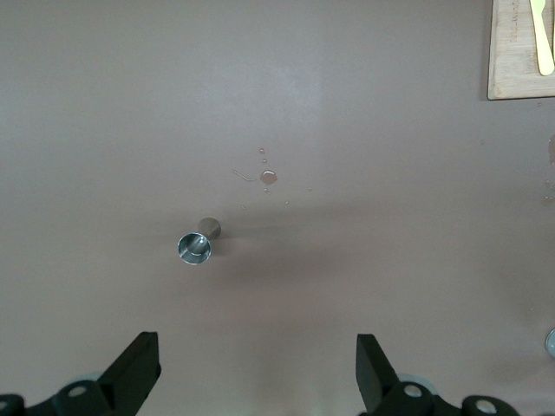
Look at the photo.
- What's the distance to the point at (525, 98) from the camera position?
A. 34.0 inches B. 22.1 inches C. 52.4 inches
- B
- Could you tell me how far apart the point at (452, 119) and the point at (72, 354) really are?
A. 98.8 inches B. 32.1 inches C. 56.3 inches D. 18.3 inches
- B
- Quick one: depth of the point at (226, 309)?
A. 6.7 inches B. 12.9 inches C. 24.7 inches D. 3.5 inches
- C
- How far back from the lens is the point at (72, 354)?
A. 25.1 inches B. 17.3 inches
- A
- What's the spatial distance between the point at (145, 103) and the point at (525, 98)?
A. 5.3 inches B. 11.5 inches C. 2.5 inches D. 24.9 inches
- D
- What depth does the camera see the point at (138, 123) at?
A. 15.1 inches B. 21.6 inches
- B
